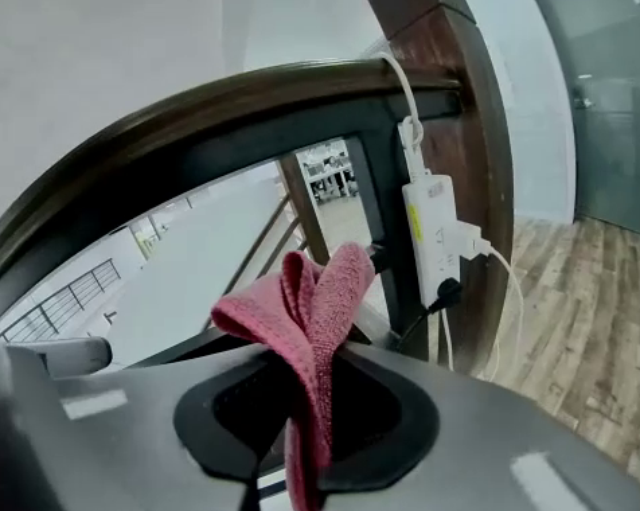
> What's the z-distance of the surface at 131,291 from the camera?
1.263m
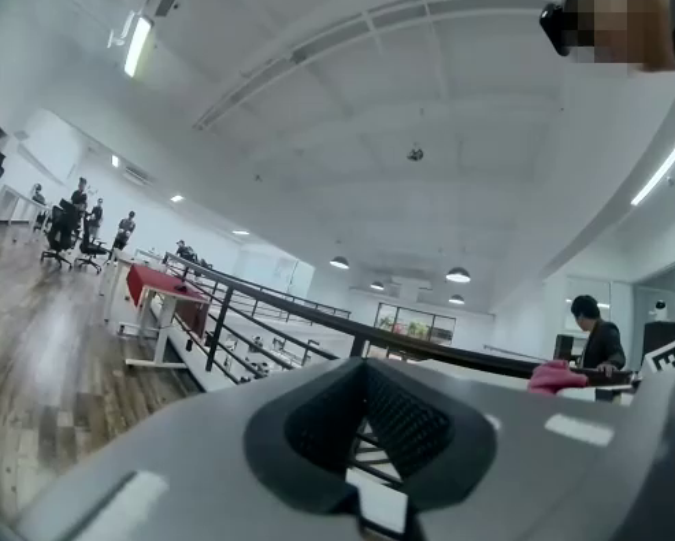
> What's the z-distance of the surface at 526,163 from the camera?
2.003m
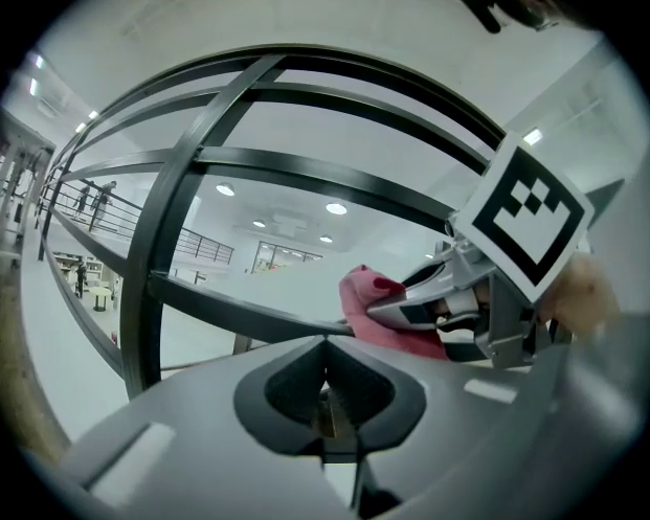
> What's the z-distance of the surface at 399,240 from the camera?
3.165m
